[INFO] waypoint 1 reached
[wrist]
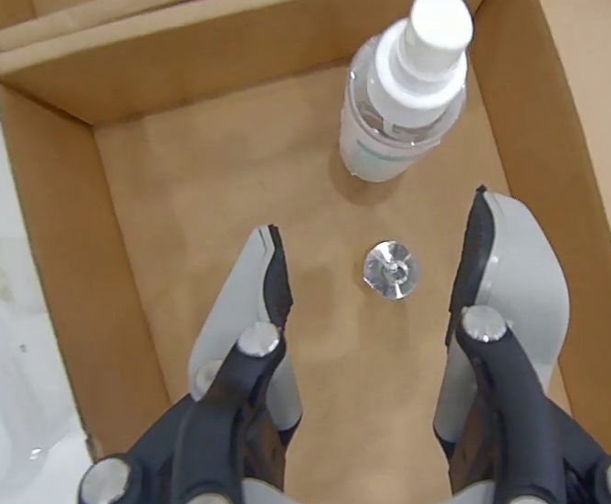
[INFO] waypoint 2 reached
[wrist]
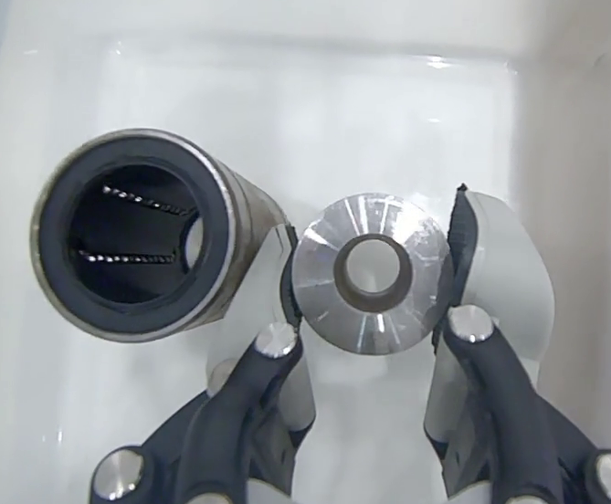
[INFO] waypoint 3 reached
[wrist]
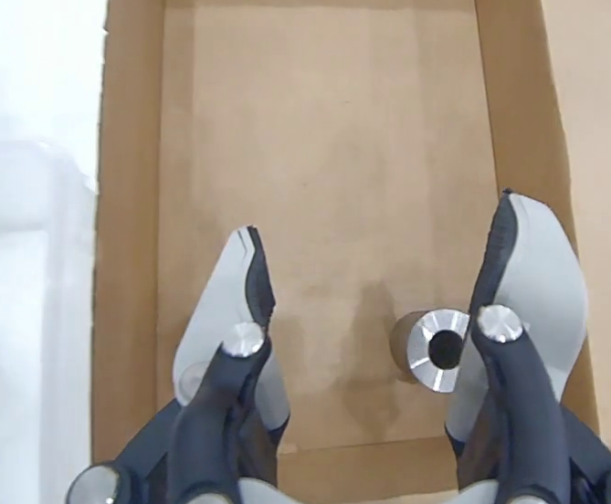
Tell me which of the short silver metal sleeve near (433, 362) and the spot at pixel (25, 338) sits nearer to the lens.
The short silver metal sleeve near (433, 362)

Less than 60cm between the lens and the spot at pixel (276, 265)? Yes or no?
Yes

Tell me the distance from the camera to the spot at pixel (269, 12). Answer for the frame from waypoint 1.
Approx. 17.4cm

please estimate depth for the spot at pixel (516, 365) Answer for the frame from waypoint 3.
Approx. 7.5cm

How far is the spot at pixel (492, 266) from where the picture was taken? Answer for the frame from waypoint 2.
Approx. 9.4cm

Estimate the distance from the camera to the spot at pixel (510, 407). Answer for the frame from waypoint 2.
Approx. 7.0cm

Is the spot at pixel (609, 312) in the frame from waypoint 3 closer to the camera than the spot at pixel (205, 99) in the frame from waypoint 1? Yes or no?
Yes

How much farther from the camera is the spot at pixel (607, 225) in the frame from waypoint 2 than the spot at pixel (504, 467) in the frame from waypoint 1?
3.9cm

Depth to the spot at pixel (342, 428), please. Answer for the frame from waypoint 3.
Approx. 24.5cm

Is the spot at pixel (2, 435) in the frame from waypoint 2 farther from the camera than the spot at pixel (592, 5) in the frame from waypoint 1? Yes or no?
Yes

